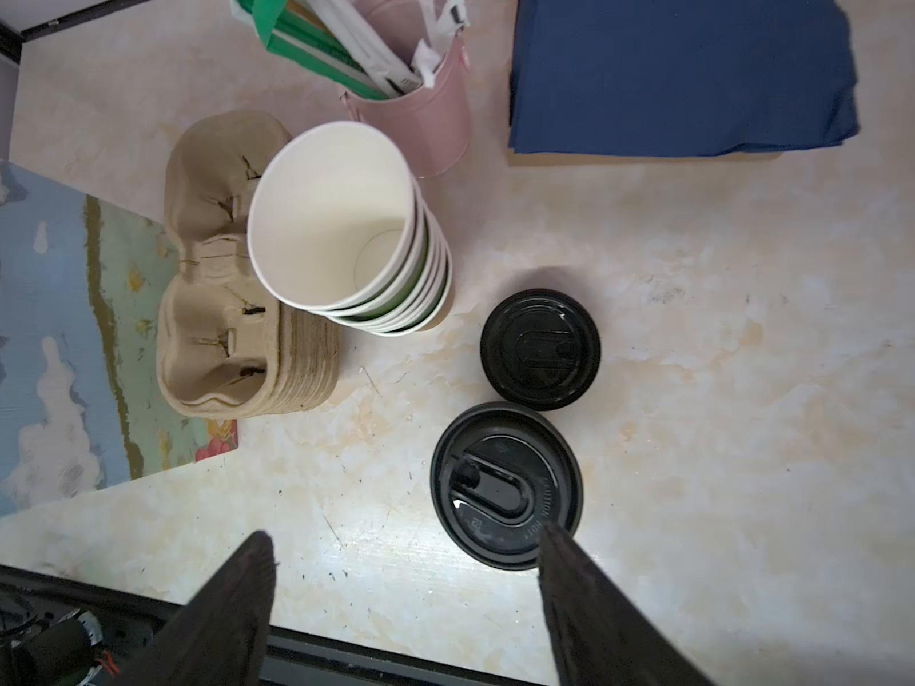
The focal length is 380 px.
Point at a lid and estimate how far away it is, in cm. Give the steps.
Pixel: (506, 475)
Endpoints: (449, 533), (560, 434)
Apparent size = sqrt((560 - 449)^2 + (533 - 434)^2) = 149 px
Actual size: about 8.5 cm
Depth = focal length * actual size / apparent size = 380 * 8.5 / 149 = 21.7 cm
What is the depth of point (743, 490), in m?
0.290
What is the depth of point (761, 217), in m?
0.305
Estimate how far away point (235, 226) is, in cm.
32.7
